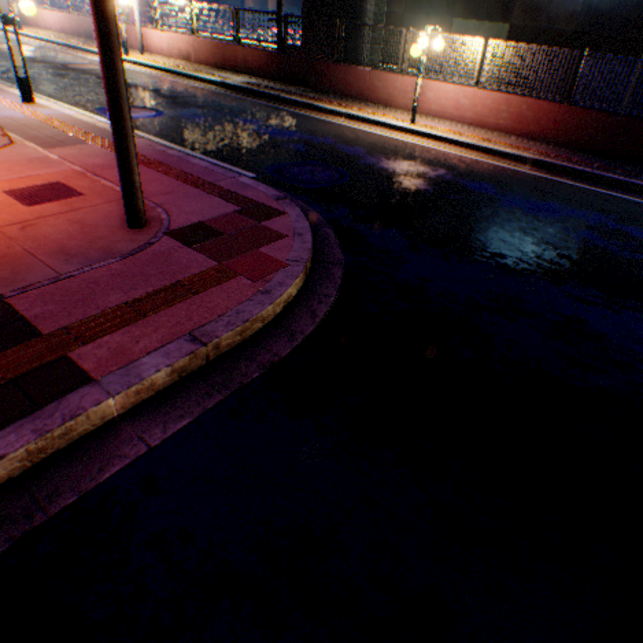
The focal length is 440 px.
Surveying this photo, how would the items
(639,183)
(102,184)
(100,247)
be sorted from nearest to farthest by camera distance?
(100,247)
(102,184)
(639,183)

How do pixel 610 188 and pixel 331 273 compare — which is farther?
pixel 610 188

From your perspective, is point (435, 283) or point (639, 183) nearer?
point (435, 283)

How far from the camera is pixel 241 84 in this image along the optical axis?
587 inches

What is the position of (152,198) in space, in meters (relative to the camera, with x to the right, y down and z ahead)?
(-2.22, -1.67, 5.93)

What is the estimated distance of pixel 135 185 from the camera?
4.86 m

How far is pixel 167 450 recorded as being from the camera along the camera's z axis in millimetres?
3052

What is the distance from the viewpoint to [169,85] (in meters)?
14.6

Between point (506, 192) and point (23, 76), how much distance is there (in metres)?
14.8

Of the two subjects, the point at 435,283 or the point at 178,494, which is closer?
the point at 178,494

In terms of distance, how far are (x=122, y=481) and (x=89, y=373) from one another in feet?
2.78

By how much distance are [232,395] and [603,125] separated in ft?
37.1

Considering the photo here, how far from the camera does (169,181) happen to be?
6476 mm

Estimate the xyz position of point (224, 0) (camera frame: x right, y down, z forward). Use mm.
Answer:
(-13165, -43659, 56629)

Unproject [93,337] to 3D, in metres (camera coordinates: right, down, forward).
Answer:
(-1.72, 0.10, 3.57)

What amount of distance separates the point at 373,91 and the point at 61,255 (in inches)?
470

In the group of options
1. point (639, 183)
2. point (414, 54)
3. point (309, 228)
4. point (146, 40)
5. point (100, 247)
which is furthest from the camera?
point (146, 40)

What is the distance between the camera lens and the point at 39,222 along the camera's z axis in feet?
16.8

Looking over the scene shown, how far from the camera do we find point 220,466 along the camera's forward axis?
2.96 metres

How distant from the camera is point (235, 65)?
16743 millimetres

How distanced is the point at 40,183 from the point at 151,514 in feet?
17.4

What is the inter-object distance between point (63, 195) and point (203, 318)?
341 cm

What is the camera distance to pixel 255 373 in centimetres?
364
